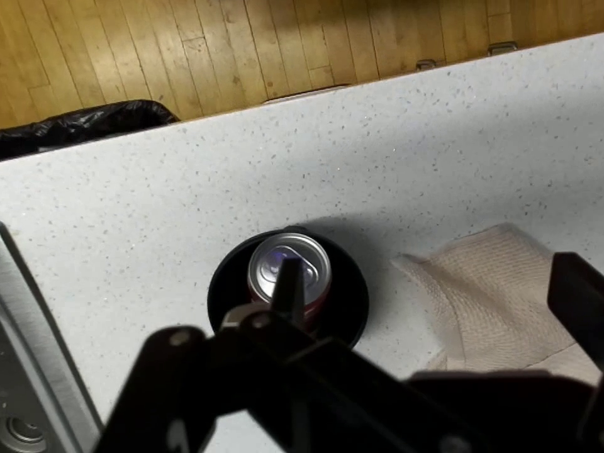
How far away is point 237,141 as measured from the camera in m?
0.37

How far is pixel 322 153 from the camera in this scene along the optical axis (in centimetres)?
37.5

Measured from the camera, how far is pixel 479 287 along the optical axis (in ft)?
1.31

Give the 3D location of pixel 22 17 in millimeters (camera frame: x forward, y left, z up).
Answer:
(1251, 713, 536)

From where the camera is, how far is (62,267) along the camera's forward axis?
41.3 centimetres

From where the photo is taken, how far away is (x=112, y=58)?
1.28 metres

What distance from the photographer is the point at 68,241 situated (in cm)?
40.3

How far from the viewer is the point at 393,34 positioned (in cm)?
123.7

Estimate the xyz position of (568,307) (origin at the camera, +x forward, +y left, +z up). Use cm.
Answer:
(14.2, -8.6, -2.6)

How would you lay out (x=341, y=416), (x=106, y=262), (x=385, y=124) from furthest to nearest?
(x=106, y=262) → (x=385, y=124) → (x=341, y=416)

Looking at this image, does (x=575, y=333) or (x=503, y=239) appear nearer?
(x=575, y=333)

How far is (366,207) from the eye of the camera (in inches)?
15.33

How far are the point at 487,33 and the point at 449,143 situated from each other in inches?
41.06

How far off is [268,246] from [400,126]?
0.485ft

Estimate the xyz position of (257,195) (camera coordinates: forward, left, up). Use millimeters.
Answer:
(387, 37, 25)

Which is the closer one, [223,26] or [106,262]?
[106,262]

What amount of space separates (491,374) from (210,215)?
320mm

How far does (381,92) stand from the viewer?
35.7 cm

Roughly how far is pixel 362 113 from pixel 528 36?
1.12 meters

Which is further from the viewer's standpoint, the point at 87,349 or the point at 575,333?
the point at 87,349

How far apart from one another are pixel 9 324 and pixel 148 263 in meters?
0.14

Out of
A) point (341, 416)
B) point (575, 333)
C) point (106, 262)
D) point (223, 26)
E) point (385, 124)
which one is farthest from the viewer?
point (223, 26)

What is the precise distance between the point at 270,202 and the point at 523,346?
24.8 centimetres
